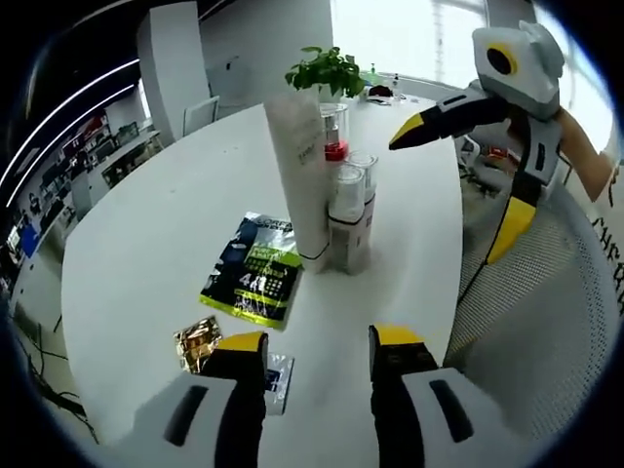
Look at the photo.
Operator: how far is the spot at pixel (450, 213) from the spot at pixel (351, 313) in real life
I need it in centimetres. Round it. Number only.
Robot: 24
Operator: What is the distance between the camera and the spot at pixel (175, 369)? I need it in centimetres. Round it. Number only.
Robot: 15
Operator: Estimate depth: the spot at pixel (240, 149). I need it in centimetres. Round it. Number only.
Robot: 54
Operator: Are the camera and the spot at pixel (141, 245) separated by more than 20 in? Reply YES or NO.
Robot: NO.
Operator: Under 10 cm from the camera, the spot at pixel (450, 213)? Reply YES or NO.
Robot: NO.
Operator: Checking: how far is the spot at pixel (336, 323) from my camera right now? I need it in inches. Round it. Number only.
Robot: 8
